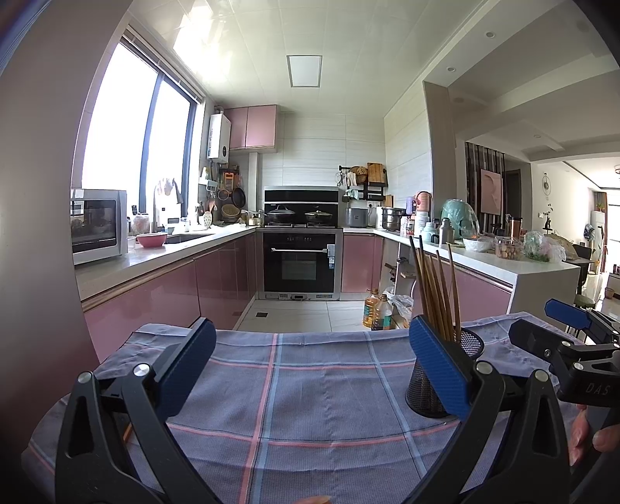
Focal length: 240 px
Query: For this image, determine the depth of the blue checked cloth located at (310, 387). Round it. Use a full sentence.
Result: As far as I can tell, the blue checked cloth located at (310, 387) is 0.3 meters from the camera.
